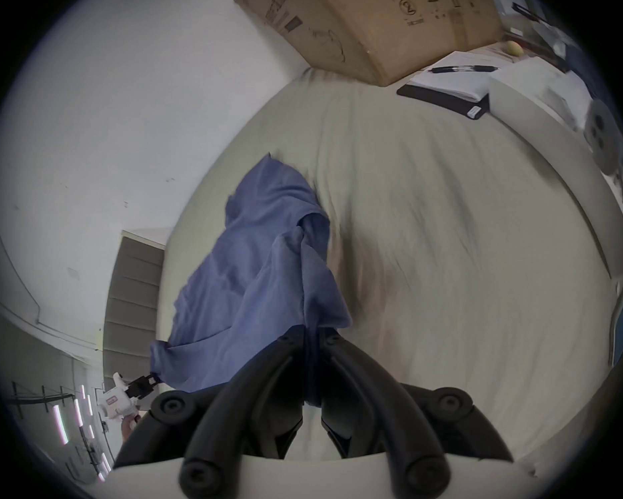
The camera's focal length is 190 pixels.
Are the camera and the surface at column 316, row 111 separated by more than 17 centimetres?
Yes.
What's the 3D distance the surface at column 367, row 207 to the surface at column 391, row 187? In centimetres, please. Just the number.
4.0
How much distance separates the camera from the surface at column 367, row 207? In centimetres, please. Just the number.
22.3
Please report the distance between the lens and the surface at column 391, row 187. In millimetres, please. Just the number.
211
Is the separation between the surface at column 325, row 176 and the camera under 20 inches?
Yes.
